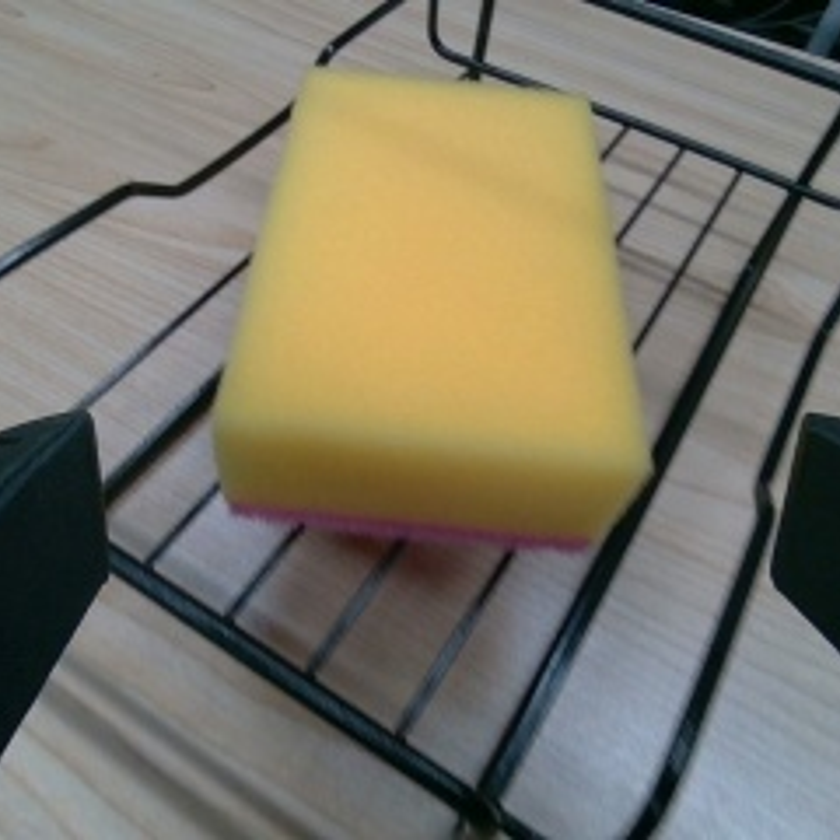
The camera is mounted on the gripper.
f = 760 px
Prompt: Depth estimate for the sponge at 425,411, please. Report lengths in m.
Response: Close to 0.120 metres.

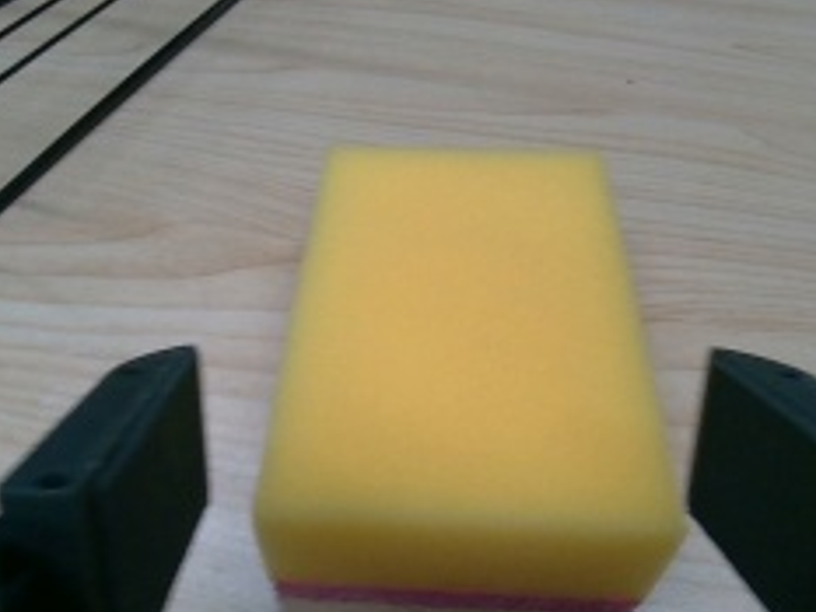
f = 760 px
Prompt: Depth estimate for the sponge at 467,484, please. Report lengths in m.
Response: Close to 0.127 metres.

